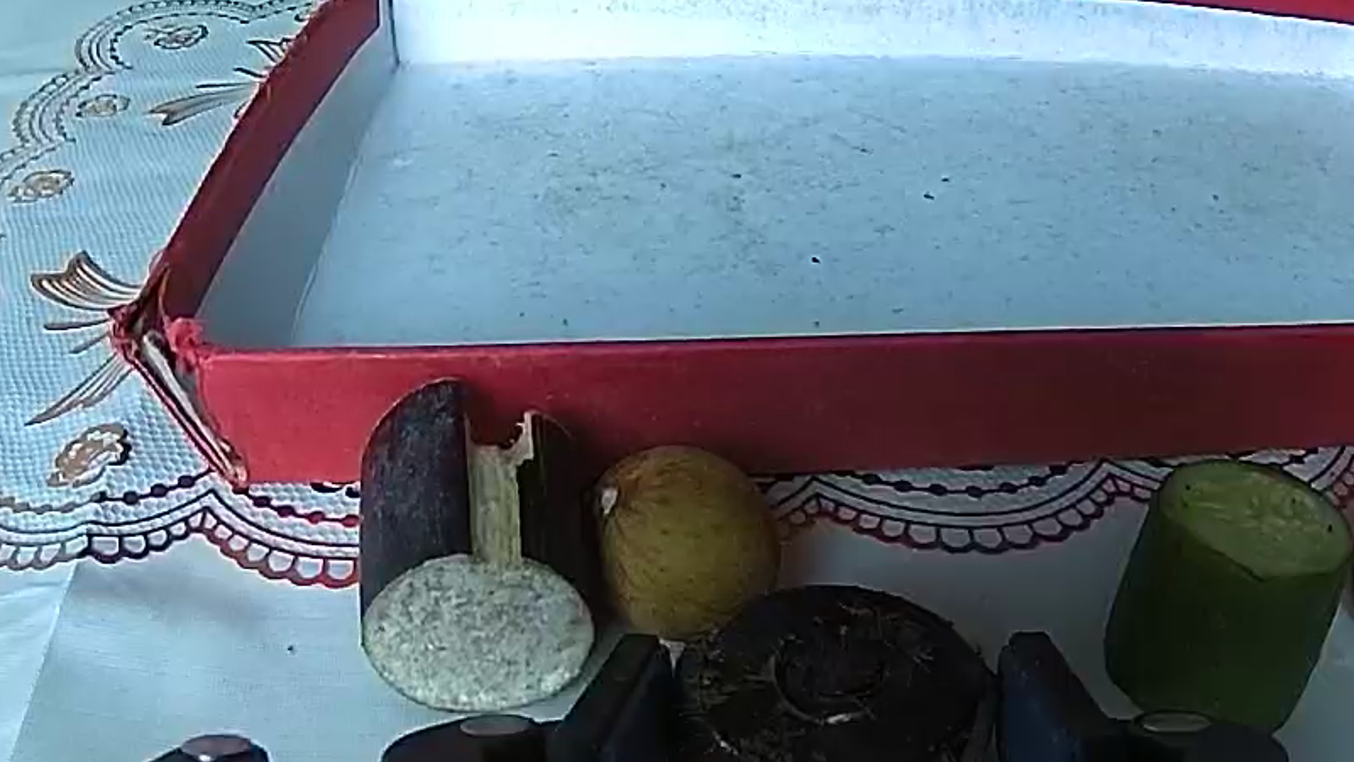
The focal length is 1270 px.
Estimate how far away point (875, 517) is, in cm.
21.0
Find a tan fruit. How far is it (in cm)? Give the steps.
Pixel: (691, 546)
Endpoints: (601, 553), (775, 528)
Size in pixels = √((775 − 601)² + (553 − 528)²) = 176 px
Physical size ≈ 2.5 cm
Distance from the camera = focal length × physical size / size in pixels = 1270 × 2.5 / 176 = 18.0 cm
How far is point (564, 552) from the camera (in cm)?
16.7
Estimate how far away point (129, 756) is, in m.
0.154
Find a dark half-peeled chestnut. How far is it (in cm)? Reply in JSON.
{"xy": [831, 713], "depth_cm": 13.8}
